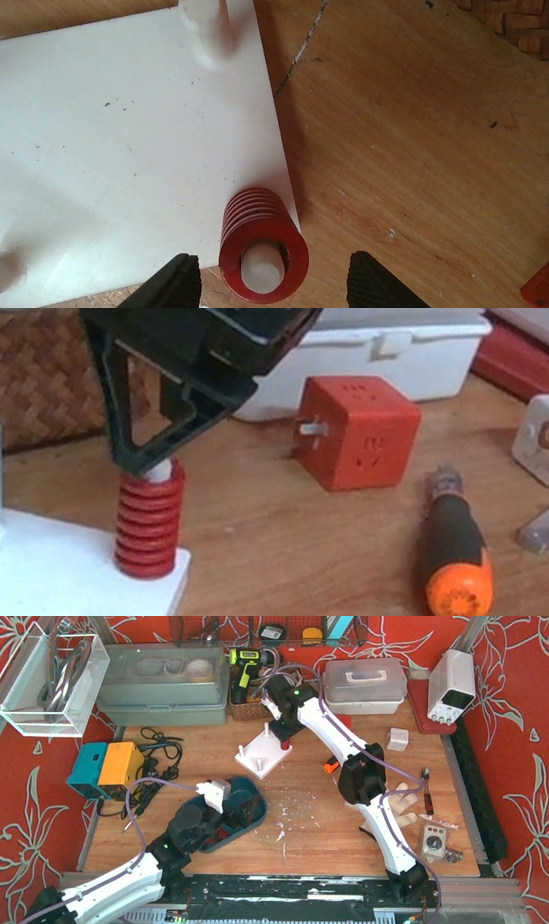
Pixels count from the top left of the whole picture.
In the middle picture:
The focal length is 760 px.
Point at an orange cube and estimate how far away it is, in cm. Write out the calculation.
Pixel: (359, 433)
Opposite edges: (357, 376), (357, 488)
Apparent span = 488 - 376 = 112 px
True span: about 7.6 cm
Depth = focal length * true span / apparent span = 760 * 7.6 / 112 = 51.6 cm
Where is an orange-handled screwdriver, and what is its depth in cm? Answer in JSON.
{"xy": [453, 566], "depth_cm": 38.9}
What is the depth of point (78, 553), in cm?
37.1
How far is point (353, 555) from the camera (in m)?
0.449
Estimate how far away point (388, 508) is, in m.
0.504
